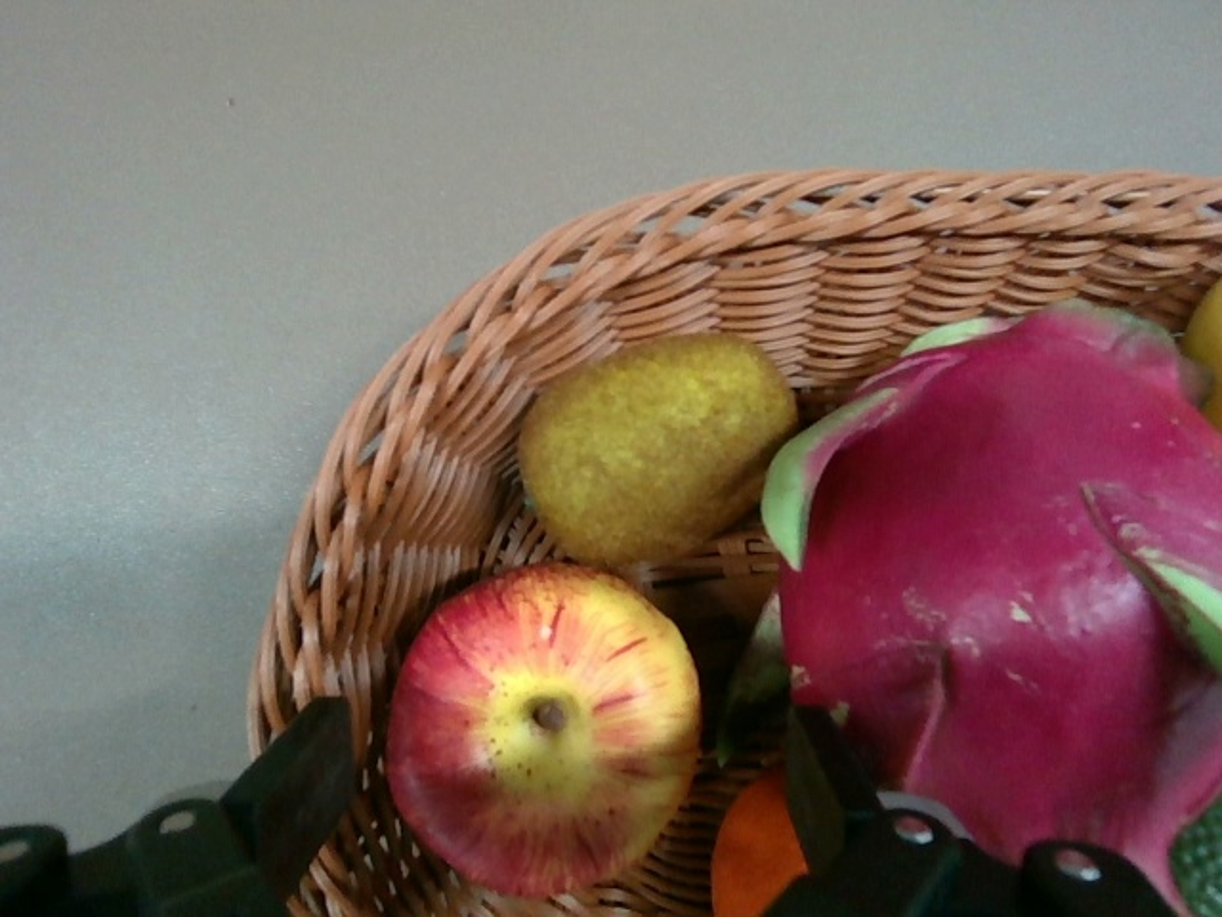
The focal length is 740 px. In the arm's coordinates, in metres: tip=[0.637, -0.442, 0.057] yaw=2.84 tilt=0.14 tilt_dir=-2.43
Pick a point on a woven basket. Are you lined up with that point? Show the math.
Woven basket: at (829, 268)
Where the gripper would land: (570, 746)
Gap right in the image ≈ 0.065 m
Gap up in the image ≈ 0.110 m
Image right, in the arm's axes = (cos(yaw), sin(yaw)) = (cos(2.84), sin(2.84)) = (-0.955, 0.297)
Image up, in the arm's axes = (-sin(yaw), cos(yaw)) = (-0.297, -0.955)
Move = gap right × image right + gap up × image up = 0.065 × (-0.955, 0.297) + 0.110 × (-0.297, -0.955) = (-0.095, -0.086) m
New position = tip + move = (0.637, -0.442) + (-0.095, -0.086) = (0.542, -0.528) m
Distance to move = √((-0.095)² + (-0.086)²) = 0.128 m
Lined up (within 0.02 m)? 0.128 ≥ 0.02, so no
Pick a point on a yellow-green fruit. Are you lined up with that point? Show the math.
Yellow-green fruit: at (646, 447)
Where the gripper would land: (570, 746)
Gap right in the image ≈ 0.017 m
Gap up in the image ≈ 0.066 m
Image right, in the arm's axes = (cos(yaw), sin(yaw)) = (cos(2.84), sin(2.84)) = (-0.955, 0.297)
Image up, in the arm's axes = (-sin(yaw), cos(yaw)) = (-0.297, -0.955)
Move = gap right × image right + gap up × image up = 0.017 × (-0.955, 0.297) + 0.066 × (-0.297, -0.955) = (-0.036, -0.058) m
New position = tip + move = (0.637, -0.442) + (-0.036, -0.058) = (0.601, -0.500) m
Distance to move = √((-0.036)² + (-0.058)²) = 0.068 m
Lined up (within 0.02 m)? 0.068 ≥ 0.02, so no
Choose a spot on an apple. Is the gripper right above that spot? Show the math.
Apple: at (545, 734)
Where the gripper would land: (570, 746)
Gap right in the image ≈ -0.006 m
Gap up in the image ≈ 0.003 m
Image right, in the arm's axes = (cos(yaw), sin(yaw)) = (cos(2.84), sin(2.84)) = (-0.955, 0.297)
Image up, in the arm's axes = (-sin(yaw), cos(yaw)) = (-0.297, -0.955)
Move = gap right × image right + gap up × image up = -0.006 × (-0.955, 0.297) + 0.003 × (-0.297, -0.955) = (0.005, -0.005) m
New position = tip + move = (0.637, -0.442) + (0.005, -0.005) = (0.642, -0.447) m
Distance to move = √(0.005² + (-0.005)²) = 0.007 m
Lined up (within 0.02 m)? 0.007 < 0.02, so yes
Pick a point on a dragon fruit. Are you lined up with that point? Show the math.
Dragon fruit: at (995, 530)
Where the gripper would land: (570, 746)
Gap right in the image ≈ 0.073 m
Gap up in the image ≈ 0.049 m
Image right, in the arm's axes = (cos(yaw), sin(yaw)) = (cos(2.84), sin(2.84)) = (-0.955, 0.297)
Image up, in the arm's axes = (-sin(yaw), cos(yaw)) = (-0.297, -0.955)
Move = gap right × image right + gap up × image up = 0.073 × (-0.955, 0.297) + 0.049 × (-0.297, -0.955) = (-0.084, -0.025) m
New position = tip + move = (0.637, -0.442) + (-0.084, -0.025) = (0.553, -0.467) m
Distance to move = √((-0.084)² + (-0.025)²) = 0.088 m
Lined up (within 0.02 m)? 0.088 ≥ 0.02, so no
